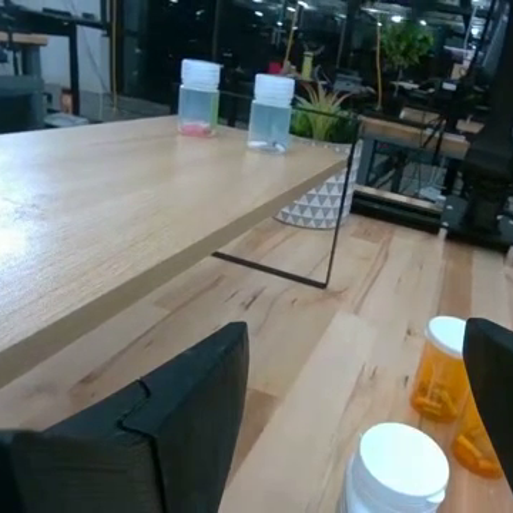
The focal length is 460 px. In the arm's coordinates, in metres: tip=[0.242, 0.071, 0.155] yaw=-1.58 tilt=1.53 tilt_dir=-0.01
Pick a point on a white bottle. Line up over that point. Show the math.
White bottle: pixel (396, 476)
Where the gripper would land: (337, 421)
Gap right in the picture: about 0.038 m
Gap up in the picture: about 0.043 m, after correcting for the viewing angle (in raw pixels, the point is below the landing spot)
Picture right, in the arm's axes = (cos(yaw), sin(yaw)) = (cos(-1.58), sin(-1.58)) = (-0.009, -1.000)
Picture up, in the arm's axes = (-sin(yaw), cos(yaw)) = (1.000, -0.009)
Move = gap right * picture right + gap up * picture up = 0.038 * (-0.009, -1.000) + 0.043 * (1.000, -0.009) = (0.043, -0.038) m
Goal = tip + move = (0.242, 0.071) + (0.043, -0.038) = (0.285, 0.033) m
Length of the move = sqrt(0.043^2 + (-0.038)^2) = 0.057 m
Lined up to begin with (within 0.02 m)? 0.057 >= 0.02, so no
